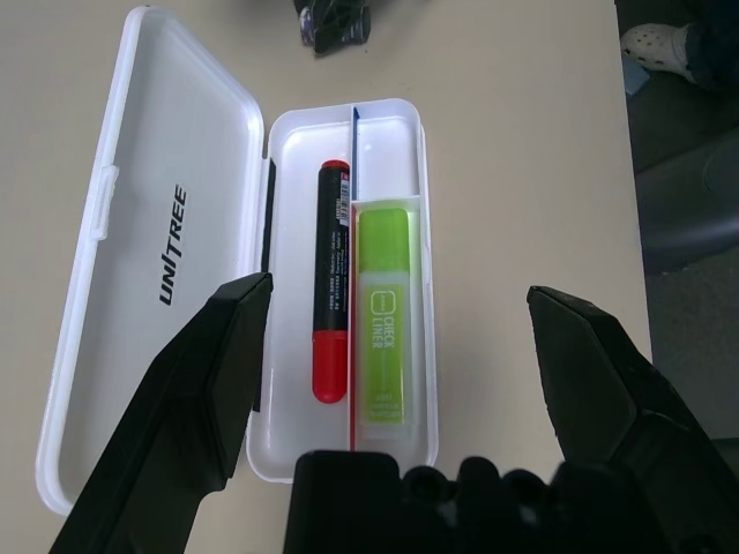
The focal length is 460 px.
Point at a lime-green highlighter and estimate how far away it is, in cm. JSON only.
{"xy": [383, 262], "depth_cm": 22.3}
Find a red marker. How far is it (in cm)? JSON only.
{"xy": [331, 230], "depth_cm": 23.0}
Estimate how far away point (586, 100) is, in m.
0.24
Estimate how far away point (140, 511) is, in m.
0.07
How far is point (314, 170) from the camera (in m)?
0.26
